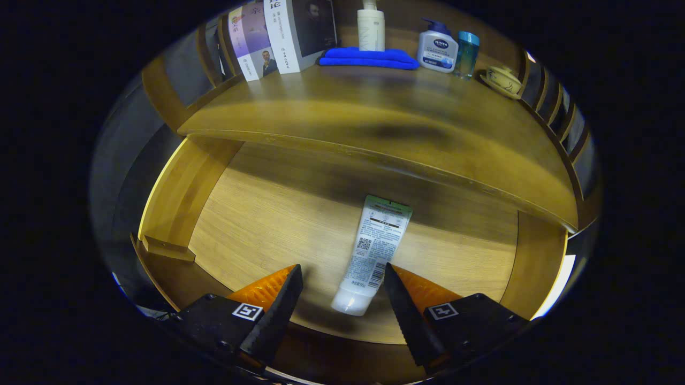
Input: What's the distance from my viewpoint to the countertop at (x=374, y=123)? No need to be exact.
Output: 10 centimeters
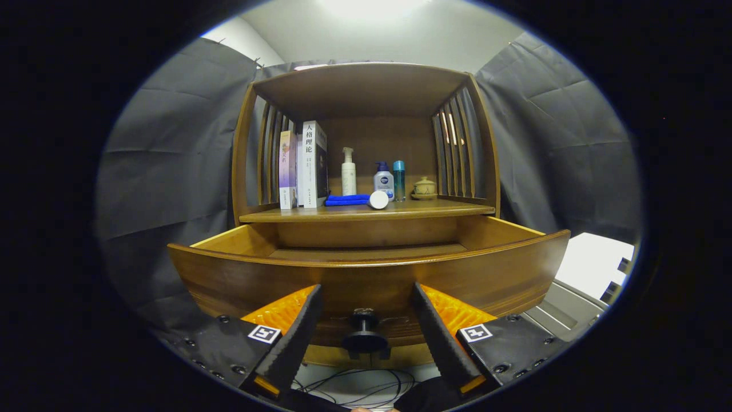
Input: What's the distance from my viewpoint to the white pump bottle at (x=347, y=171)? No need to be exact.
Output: 55 centimeters
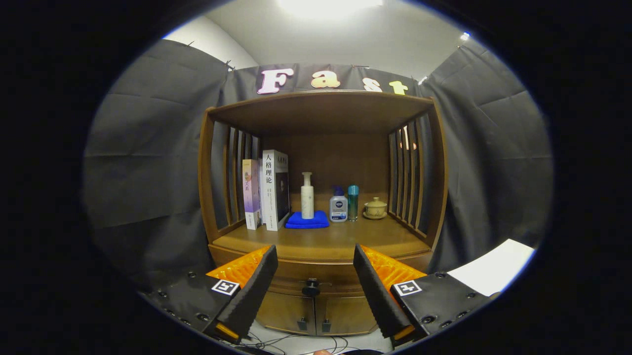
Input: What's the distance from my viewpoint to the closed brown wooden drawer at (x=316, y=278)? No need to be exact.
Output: 29 centimeters
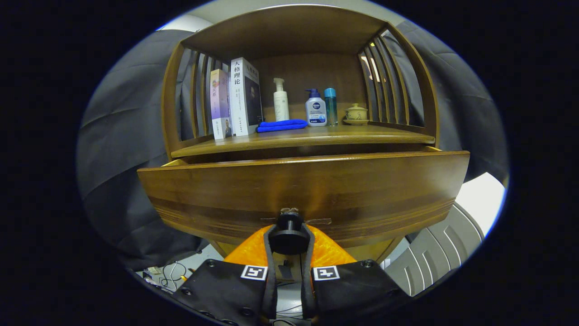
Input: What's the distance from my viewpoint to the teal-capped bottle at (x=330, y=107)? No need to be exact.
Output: 41 centimeters
